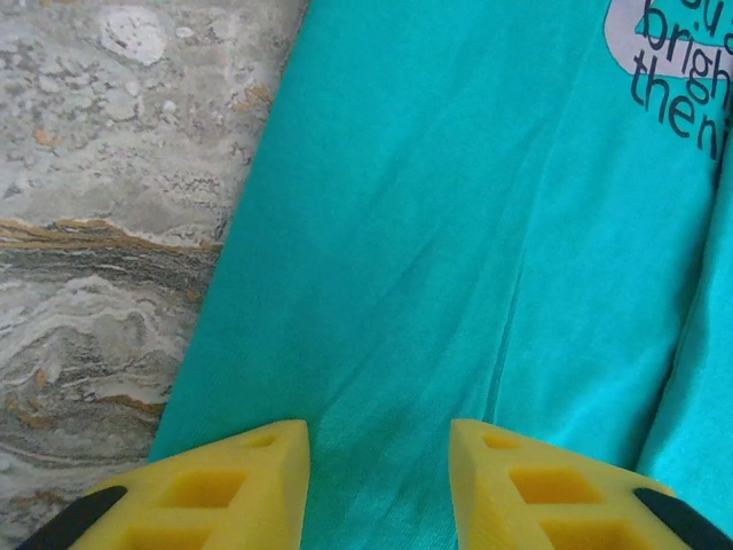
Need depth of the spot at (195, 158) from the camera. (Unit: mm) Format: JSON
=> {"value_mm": 85}
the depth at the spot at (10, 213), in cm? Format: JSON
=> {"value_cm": 7}
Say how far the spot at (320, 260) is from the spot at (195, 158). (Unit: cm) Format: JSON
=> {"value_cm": 3}
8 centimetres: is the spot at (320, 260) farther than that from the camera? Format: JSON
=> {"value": true}
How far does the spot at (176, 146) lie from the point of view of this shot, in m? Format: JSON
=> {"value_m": 0.08}
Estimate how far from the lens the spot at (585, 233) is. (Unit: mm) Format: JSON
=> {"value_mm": 135}
